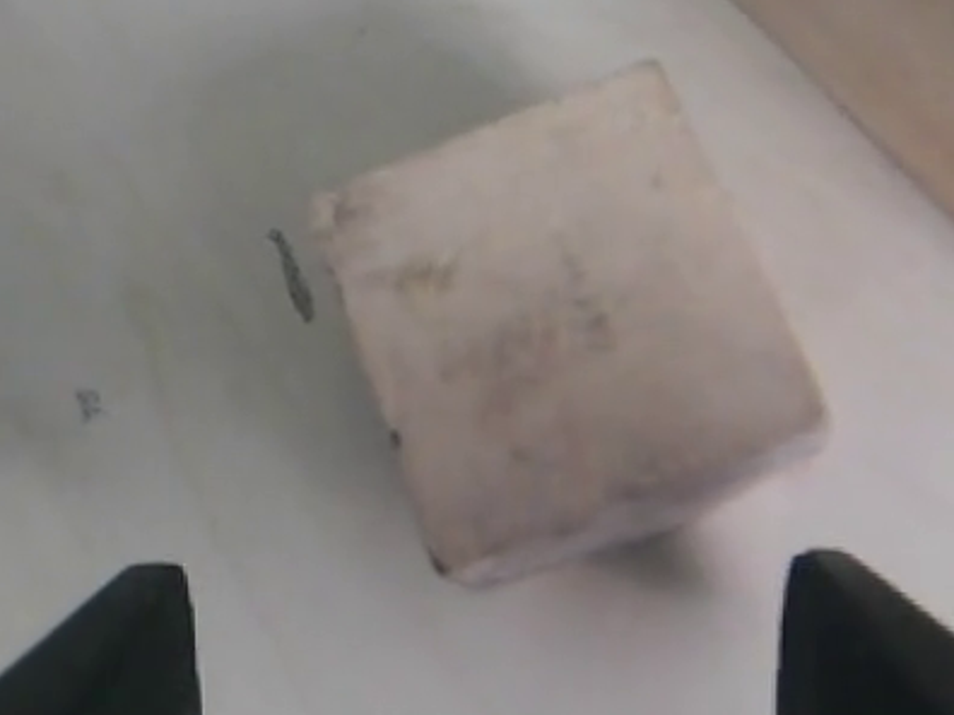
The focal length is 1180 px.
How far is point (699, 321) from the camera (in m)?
0.11
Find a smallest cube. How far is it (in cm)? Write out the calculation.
Position in the image: (586, 367)
Endpoints: (379, 406), (753, 258)
Apparent size = sqrt((753 - 379)**2 + (406 - 258)**2) = 402 px
Physical size ~ 3.7 cm
Distance = focal length * physical size / apparent size = 1180 * 3.7 / 402 = 10.9 cm
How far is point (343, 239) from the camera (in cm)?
11.7
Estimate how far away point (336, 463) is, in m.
0.15
